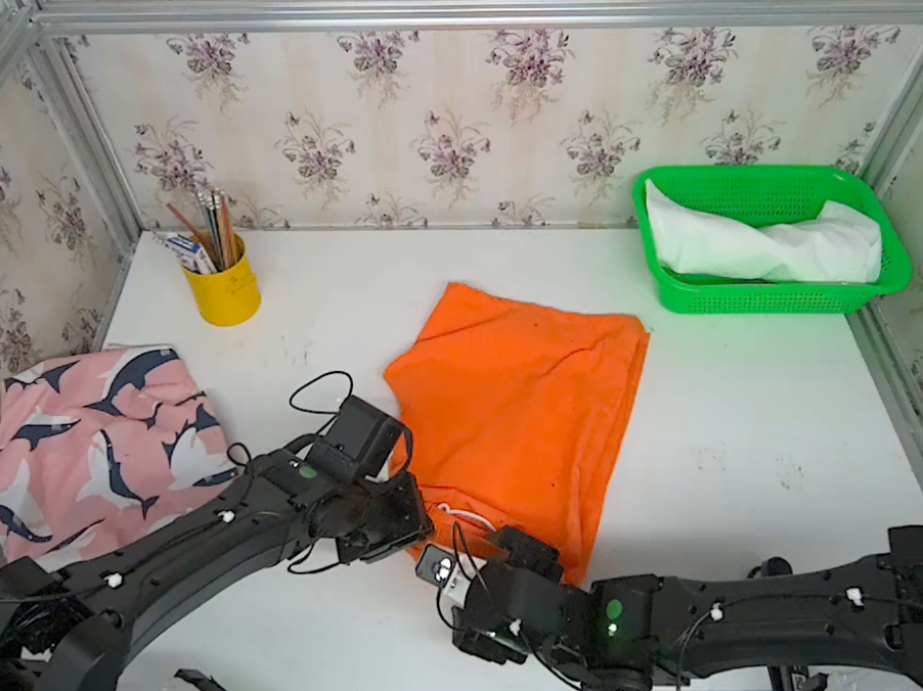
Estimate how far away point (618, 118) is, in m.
1.130
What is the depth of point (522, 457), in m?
0.949
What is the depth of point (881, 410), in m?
1.023
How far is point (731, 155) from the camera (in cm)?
118.9
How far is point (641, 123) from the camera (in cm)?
113.6
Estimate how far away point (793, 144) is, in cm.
116.9
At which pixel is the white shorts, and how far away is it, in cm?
(835, 241), 109.7 cm
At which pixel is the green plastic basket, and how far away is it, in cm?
(761, 199), 122.8 cm
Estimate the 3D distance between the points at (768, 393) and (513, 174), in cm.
50.5
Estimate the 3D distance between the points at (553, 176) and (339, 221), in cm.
36.6
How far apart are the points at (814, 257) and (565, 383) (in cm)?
41.8
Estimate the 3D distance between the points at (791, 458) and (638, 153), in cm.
50.9
